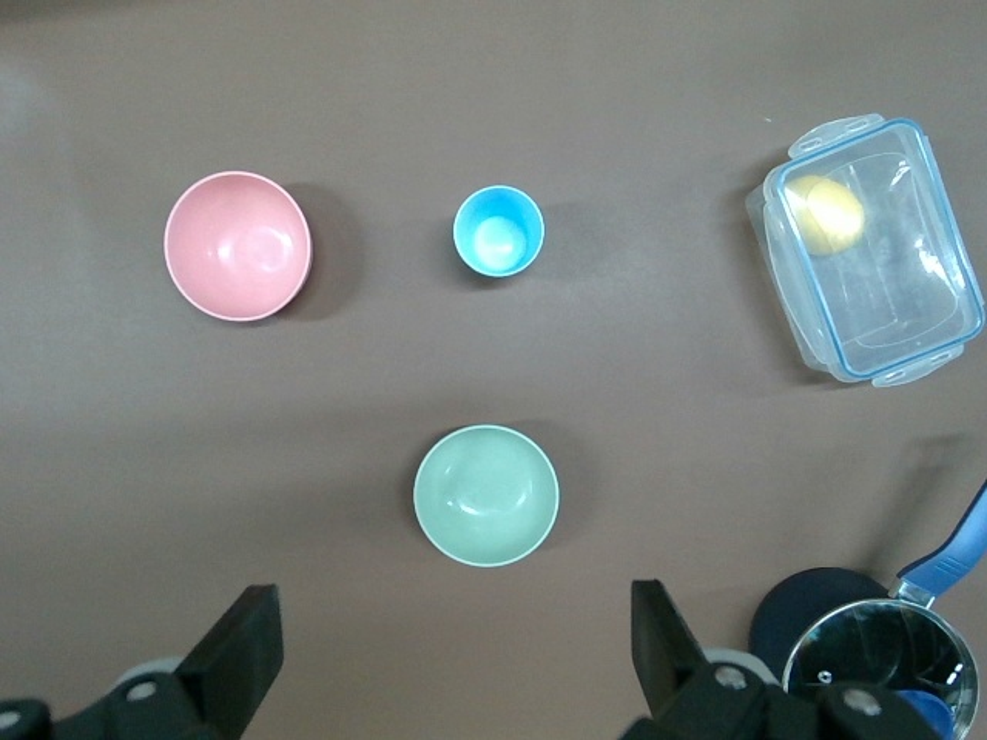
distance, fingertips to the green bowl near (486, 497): 44 cm
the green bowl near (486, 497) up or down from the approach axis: down
